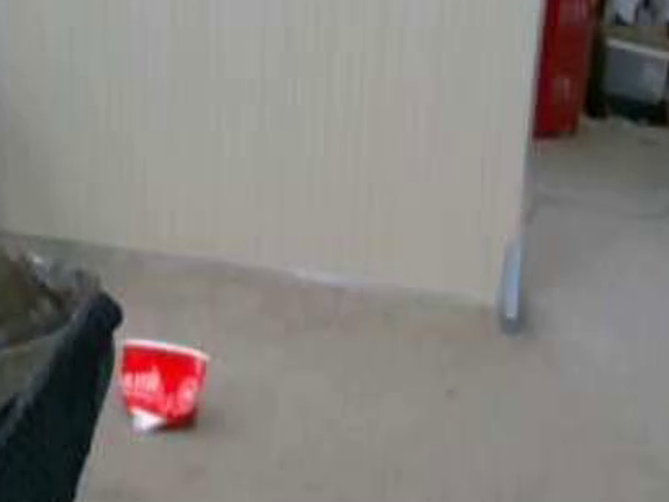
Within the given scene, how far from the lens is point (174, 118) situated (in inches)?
67.94

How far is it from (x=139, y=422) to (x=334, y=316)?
1.645 feet

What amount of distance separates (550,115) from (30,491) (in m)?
3.723

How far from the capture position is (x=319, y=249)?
173.1 cm

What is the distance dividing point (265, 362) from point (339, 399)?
6.45 inches

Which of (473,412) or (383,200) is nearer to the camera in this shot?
(473,412)

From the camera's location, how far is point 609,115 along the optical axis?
13.668ft

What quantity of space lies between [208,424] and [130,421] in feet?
0.363

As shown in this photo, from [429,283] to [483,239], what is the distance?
13.5 centimetres

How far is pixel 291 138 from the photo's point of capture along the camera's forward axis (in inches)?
66.81

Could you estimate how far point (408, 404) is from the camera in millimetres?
1269

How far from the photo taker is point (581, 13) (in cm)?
368.7

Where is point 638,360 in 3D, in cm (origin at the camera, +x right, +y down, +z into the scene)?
(58.4, 15.7, 148.5)

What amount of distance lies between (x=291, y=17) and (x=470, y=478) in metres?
0.856

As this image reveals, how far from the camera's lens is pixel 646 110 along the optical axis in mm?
4147

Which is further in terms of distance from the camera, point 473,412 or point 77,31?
point 77,31

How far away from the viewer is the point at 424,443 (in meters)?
1.166

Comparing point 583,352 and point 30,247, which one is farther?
point 30,247

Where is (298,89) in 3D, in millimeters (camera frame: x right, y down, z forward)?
(-68, -243, 1677)

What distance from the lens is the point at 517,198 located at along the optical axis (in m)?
1.648

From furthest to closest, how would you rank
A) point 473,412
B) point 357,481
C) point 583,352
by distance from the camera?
point 583,352, point 473,412, point 357,481

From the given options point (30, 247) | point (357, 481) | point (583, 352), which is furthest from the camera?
point (30, 247)

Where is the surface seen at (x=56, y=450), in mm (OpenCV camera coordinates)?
(-35, 19, 103)
